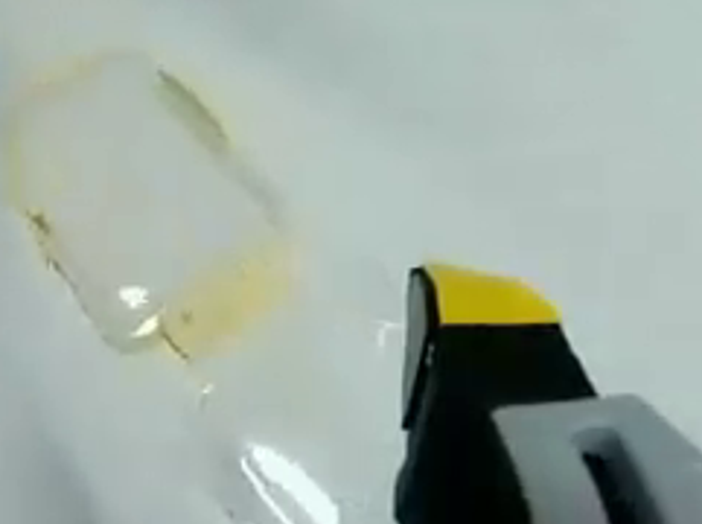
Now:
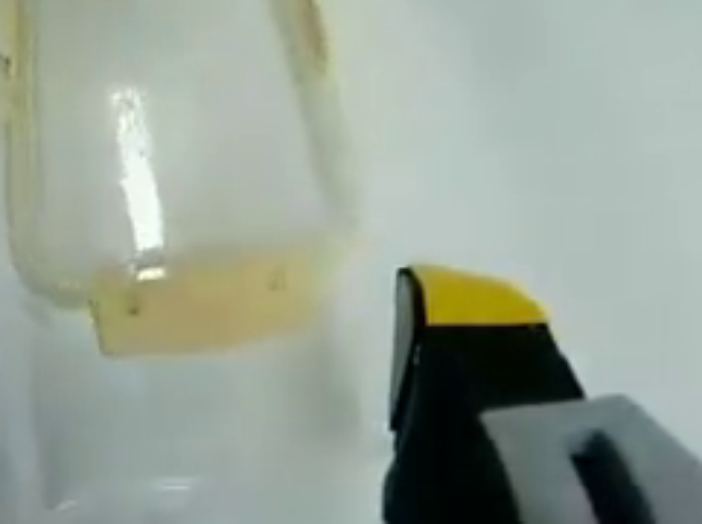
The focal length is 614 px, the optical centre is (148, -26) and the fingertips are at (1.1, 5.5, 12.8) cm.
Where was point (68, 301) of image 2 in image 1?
[147, 344]
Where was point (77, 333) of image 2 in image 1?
[160, 354]
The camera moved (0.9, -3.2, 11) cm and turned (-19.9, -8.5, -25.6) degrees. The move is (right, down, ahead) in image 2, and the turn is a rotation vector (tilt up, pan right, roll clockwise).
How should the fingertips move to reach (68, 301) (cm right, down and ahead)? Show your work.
Match in image 1: (147, 344)
Lens distortion: too large to triangulate
Depth by eye ≈ 16.2 cm
Right of the camera ≈ -2.4 cm
Down from the camera ≈ 9.7 cm
From the fingertips = (right, down, depth) - fingertips = (-2.4, 9.7, 16.2) - (1.1, 5.5, 12.8) = (-3.5, 4.2, 3.4) cm
Between the fingers? no
